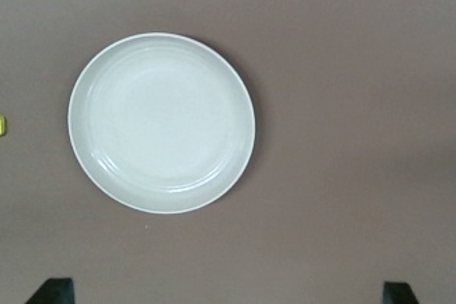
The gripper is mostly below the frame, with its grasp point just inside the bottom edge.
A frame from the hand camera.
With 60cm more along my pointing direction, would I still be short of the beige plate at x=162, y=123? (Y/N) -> N
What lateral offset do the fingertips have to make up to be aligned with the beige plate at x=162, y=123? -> 101mm to the left
